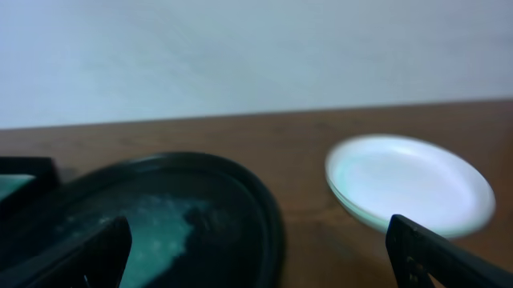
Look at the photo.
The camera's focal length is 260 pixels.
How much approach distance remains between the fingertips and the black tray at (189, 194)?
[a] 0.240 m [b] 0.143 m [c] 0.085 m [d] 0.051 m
a
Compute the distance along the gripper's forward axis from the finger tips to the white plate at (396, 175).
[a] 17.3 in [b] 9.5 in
b
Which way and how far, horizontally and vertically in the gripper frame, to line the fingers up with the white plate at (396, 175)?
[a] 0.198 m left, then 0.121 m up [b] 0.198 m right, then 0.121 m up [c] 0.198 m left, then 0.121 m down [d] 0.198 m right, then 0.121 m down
d
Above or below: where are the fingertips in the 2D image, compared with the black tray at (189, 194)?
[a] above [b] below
b
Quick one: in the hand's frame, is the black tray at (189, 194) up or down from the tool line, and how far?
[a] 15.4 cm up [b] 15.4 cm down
b
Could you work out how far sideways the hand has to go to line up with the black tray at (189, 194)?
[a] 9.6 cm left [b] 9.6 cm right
a
